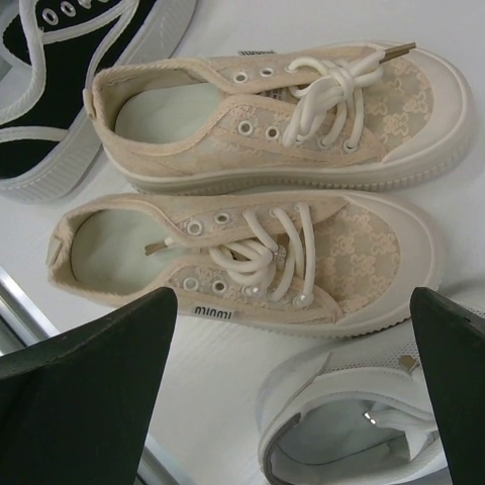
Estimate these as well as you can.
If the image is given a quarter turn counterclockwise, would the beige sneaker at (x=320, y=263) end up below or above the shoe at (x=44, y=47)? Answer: above
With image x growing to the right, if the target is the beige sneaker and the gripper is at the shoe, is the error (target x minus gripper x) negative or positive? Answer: positive
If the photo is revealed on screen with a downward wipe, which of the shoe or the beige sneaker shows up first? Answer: the shoe
